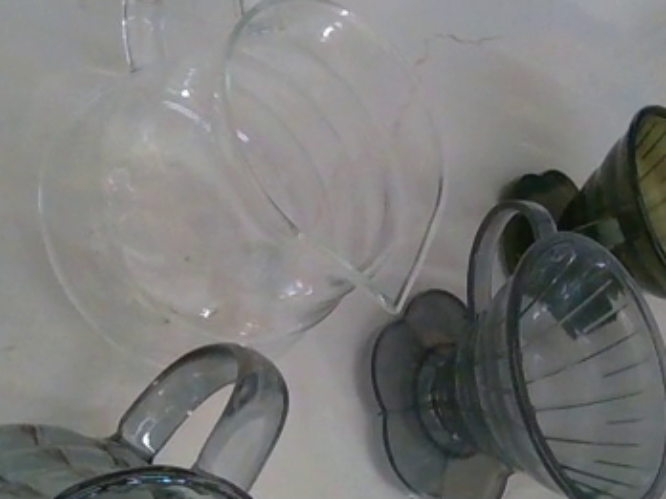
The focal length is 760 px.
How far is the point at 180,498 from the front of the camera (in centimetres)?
16.7

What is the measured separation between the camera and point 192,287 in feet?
0.858

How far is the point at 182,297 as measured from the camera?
0.846 feet

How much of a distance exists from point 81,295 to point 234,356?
69 millimetres

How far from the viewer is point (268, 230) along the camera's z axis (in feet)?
0.965

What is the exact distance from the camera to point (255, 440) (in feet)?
0.550

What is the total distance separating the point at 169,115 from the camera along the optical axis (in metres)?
0.282

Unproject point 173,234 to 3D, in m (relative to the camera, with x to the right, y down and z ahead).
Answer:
(-0.056, -0.005, 0.264)

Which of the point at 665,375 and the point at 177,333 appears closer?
the point at 177,333

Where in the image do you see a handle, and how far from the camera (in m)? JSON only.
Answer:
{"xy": [255, 423], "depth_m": 0.169}

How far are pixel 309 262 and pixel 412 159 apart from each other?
0.313 ft

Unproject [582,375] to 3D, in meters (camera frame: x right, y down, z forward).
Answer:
(0.105, 0.053, 0.314)

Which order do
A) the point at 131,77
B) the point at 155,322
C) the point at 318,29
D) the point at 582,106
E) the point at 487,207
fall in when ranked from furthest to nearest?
the point at 582,106 > the point at 487,207 > the point at 318,29 > the point at 131,77 > the point at 155,322

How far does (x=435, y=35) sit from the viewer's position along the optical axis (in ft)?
1.356

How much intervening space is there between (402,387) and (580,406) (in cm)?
7.6

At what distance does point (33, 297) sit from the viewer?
0.230 metres

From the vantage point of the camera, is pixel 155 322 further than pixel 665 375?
No

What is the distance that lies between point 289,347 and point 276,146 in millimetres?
84
